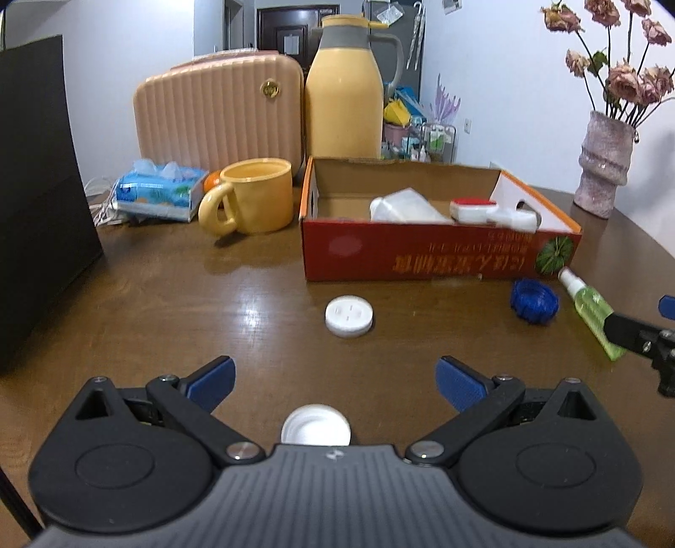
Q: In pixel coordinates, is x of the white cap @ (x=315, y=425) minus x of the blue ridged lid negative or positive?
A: negative
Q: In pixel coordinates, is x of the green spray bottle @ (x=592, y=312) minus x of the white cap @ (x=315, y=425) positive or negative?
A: positive
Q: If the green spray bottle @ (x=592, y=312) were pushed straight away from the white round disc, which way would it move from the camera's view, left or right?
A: right
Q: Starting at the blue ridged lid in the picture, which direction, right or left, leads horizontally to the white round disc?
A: left
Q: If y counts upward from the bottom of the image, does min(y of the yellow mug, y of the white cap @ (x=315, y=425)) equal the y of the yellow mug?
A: no
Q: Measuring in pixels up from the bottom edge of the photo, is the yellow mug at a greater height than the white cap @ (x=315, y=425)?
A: yes
